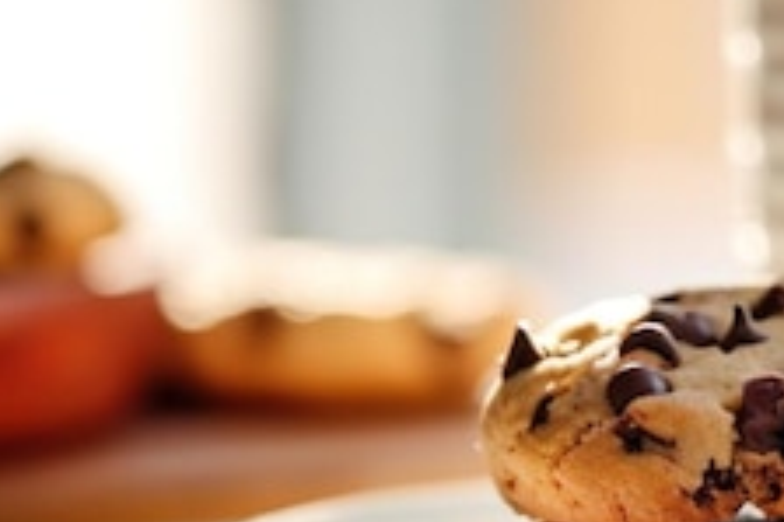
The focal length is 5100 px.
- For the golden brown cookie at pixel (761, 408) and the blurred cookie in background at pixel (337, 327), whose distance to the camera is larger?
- Of the golden brown cookie at pixel (761, 408) and the blurred cookie in background at pixel (337, 327), the one farther from the camera is the blurred cookie in background.
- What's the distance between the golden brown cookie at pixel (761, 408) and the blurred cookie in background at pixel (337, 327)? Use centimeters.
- The distance from the golden brown cookie at pixel (761, 408) to the blurred cookie in background at pixel (337, 327) is 32.0 centimeters.
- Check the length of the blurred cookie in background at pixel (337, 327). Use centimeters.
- The true length of the blurred cookie in background at pixel (337, 327), not its pixel size, is 6.4 centimeters.
